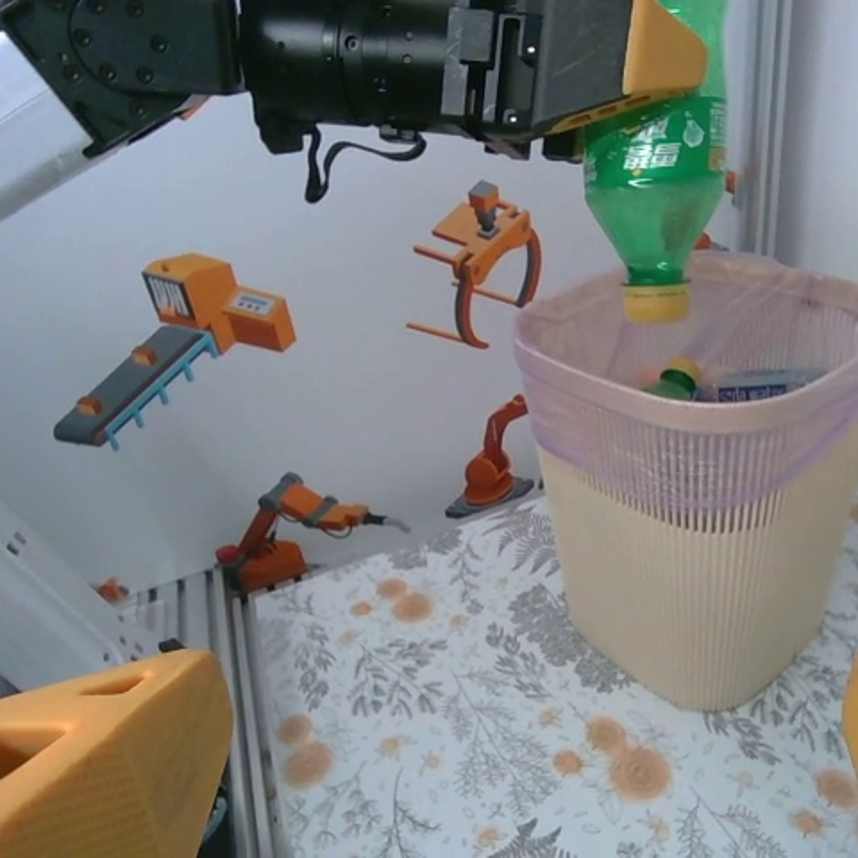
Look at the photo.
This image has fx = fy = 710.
### Looking at the bin located at (699, 513), how wide is it?
~24.8 centimetres

### I need to know which is nearer the camera, the green bottle located at (656, 156) or the bin located at (699, 513).
The green bottle

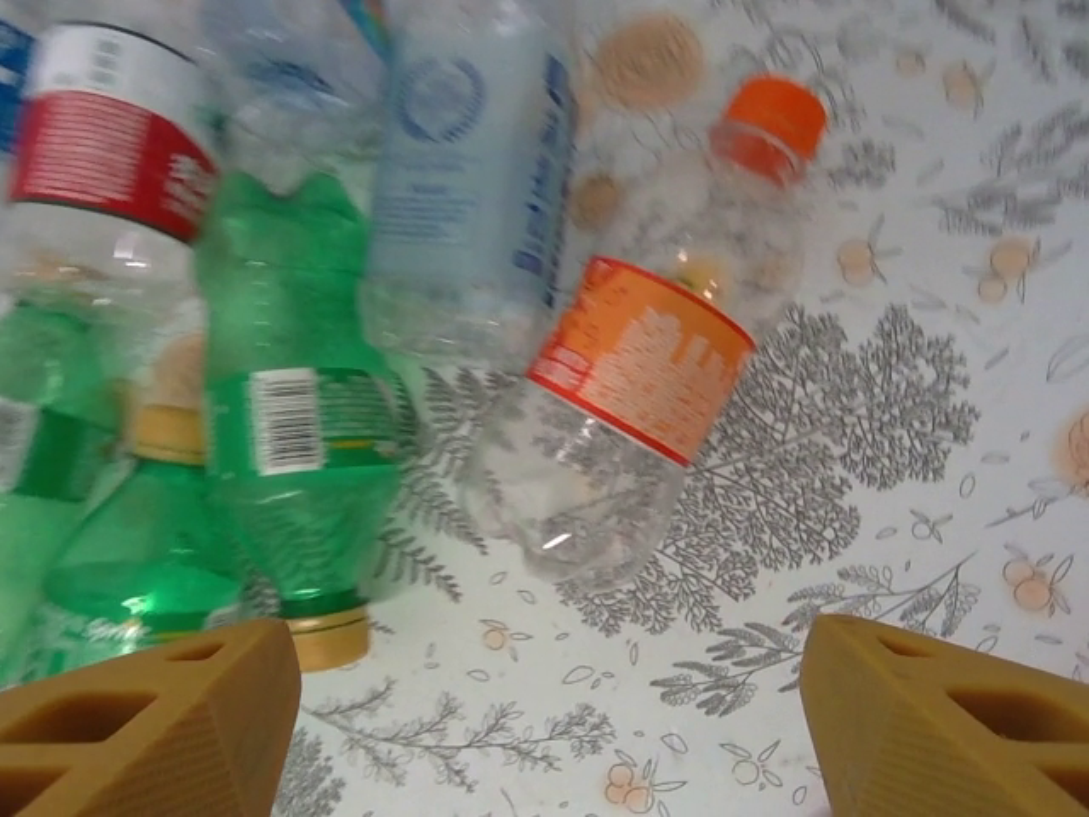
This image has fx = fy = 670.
### Looking at the green bottle located at (303, 468), how wide is it?
~5.6 centimetres

